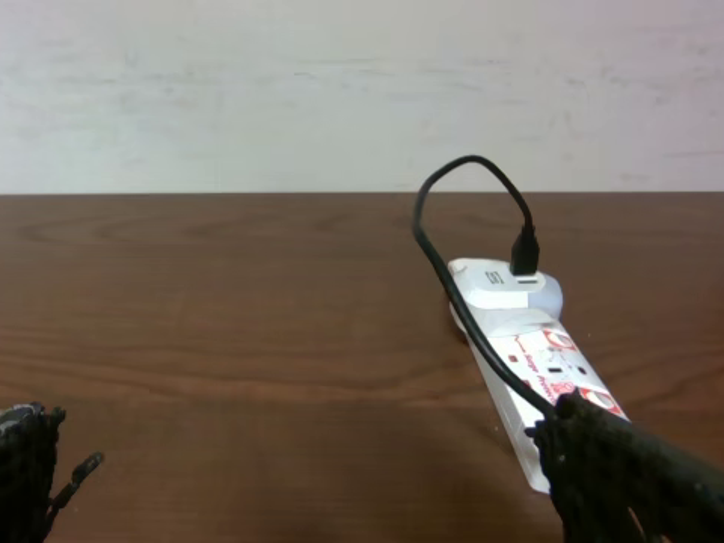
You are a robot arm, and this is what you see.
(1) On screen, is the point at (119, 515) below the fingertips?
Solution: yes
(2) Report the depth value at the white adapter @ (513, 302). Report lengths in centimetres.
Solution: 33.1 cm
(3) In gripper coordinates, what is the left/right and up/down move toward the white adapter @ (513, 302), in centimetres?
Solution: right by 15.0 cm, down by 8.7 cm
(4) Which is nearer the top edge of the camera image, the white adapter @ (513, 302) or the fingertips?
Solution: the white adapter @ (513, 302)
